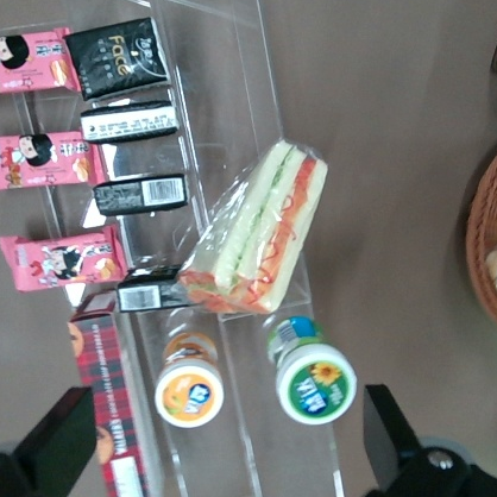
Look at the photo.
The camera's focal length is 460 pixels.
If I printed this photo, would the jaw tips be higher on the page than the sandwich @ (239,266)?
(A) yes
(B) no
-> (B) no
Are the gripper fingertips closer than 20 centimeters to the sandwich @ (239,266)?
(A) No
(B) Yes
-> (B) Yes
